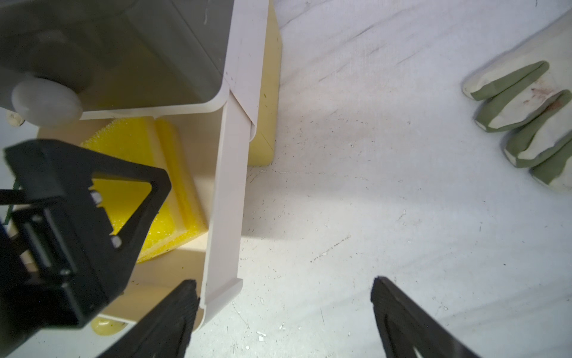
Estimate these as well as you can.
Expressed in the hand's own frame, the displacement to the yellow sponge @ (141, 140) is 5 in to the left, 1 in up and 4 in forward.
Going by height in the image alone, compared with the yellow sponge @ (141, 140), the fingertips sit lower.
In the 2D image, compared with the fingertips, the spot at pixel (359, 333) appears lower.
